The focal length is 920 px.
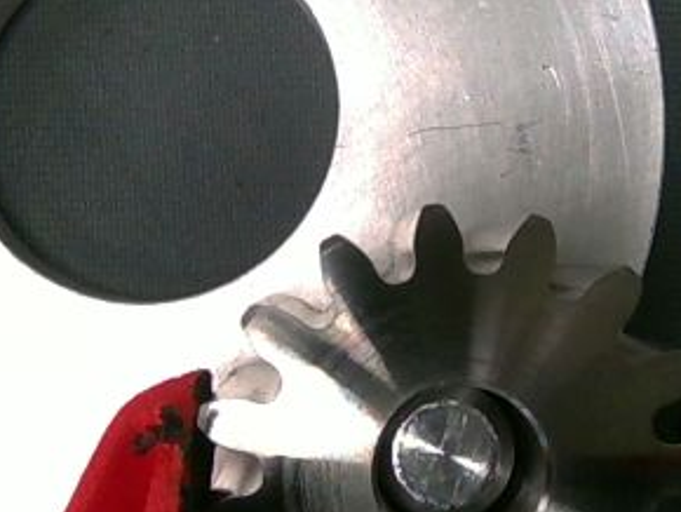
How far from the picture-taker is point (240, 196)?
0.12 metres

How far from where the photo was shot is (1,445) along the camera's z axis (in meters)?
0.12

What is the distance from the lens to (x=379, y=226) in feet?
0.39

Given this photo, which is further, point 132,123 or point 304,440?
point 132,123

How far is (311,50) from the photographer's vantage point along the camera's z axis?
0.12 metres

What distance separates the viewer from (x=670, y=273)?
0.12 metres

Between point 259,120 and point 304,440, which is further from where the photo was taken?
point 259,120

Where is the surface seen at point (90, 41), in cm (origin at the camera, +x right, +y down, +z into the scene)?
(-3.4, -2.9, 12.5)

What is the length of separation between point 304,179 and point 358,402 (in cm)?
4.9

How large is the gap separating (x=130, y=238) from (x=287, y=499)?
0.05 metres

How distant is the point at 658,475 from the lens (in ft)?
0.27

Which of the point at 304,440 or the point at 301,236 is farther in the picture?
the point at 301,236

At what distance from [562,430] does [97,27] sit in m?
0.08

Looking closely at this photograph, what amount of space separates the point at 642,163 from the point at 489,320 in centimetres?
4.7

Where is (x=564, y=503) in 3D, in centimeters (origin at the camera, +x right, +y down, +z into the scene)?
(1.9, 2.1, 8.0)

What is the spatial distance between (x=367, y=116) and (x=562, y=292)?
0.141 feet

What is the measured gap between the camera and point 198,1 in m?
0.12

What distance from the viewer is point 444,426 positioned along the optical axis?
3.20 inches

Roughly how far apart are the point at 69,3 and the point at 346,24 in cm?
3.9

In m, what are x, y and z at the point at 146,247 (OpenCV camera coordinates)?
(-0.026, -0.001, 0.124)

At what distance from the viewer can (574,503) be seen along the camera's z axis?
0.08 m
